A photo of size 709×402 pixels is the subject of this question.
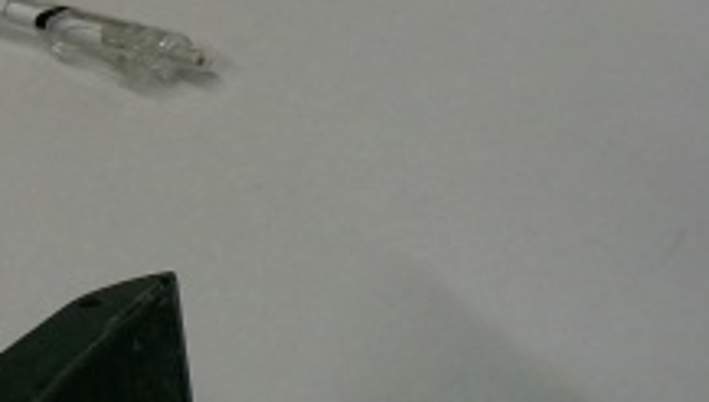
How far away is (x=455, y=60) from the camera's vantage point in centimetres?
17.6

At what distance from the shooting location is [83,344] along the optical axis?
0.075 m

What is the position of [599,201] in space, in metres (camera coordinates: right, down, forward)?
(0.050, 0.000, 0.139)

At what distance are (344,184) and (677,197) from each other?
0.237 ft

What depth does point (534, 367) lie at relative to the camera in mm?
123

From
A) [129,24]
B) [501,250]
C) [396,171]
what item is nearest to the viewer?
[501,250]

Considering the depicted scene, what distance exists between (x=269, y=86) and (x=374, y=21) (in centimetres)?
3.3

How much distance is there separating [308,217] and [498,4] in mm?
76

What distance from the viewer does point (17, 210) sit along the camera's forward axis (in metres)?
0.194

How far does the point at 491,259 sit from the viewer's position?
13.9 cm

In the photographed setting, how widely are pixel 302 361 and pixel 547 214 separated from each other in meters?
0.057

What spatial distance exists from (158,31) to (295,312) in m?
0.106

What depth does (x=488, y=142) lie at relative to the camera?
0.157 meters

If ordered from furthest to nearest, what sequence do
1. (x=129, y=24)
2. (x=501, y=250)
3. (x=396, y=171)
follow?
1. (x=129, y=24)
2. (x=396, y=171)
3. (x=501, y=250)

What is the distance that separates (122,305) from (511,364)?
0.070 m

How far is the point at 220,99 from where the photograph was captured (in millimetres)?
196

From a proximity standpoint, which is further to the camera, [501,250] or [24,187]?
[24,187]

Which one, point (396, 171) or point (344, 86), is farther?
point (344, 86)

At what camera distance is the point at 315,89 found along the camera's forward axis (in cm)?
18.6

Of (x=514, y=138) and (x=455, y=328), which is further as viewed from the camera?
(x=514, y=138)

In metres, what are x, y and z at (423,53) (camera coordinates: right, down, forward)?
(0.018, -0.037, 0.182)

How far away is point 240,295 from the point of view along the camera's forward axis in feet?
0.508

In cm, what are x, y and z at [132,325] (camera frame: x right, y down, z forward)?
(-2.4, 1.4, 8.1)
